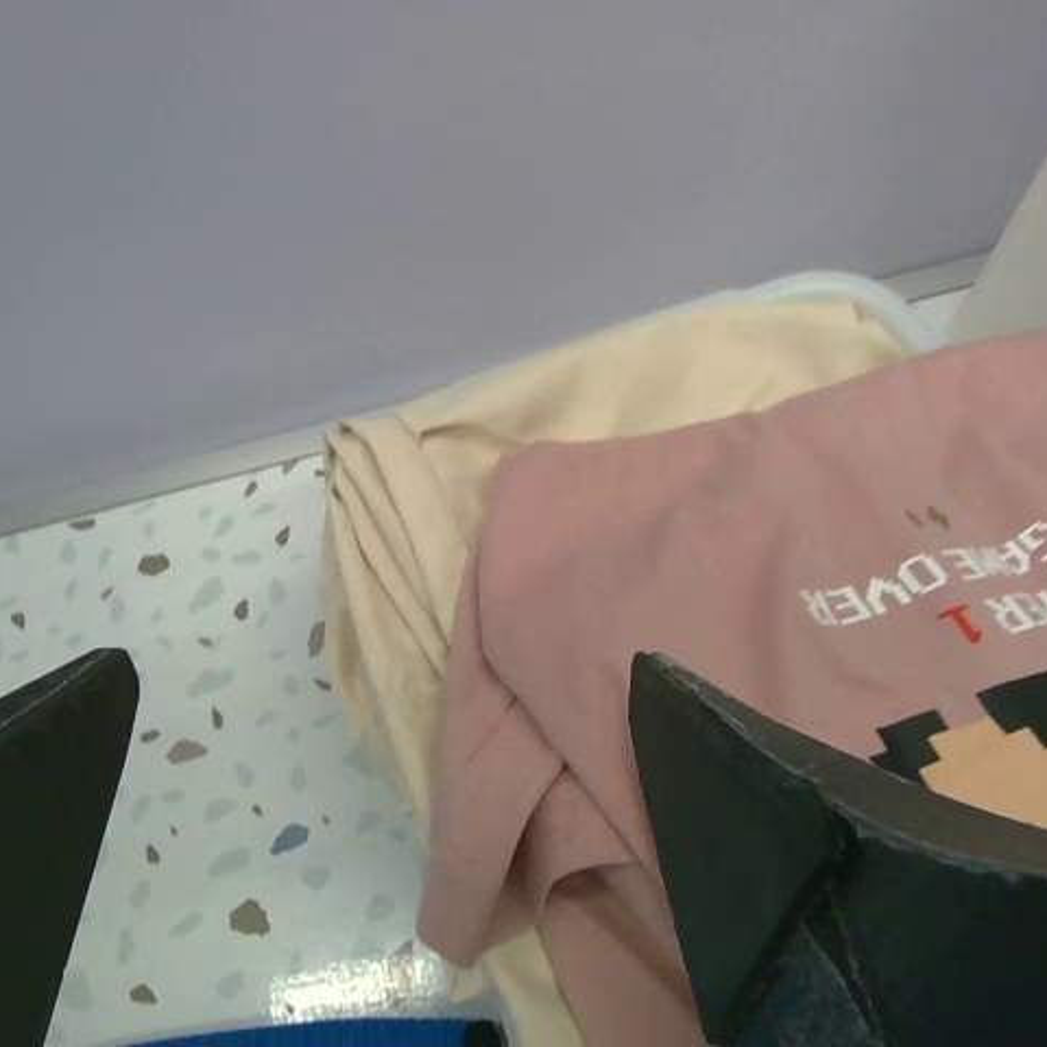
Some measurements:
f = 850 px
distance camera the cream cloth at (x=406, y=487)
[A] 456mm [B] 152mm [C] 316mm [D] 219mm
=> C
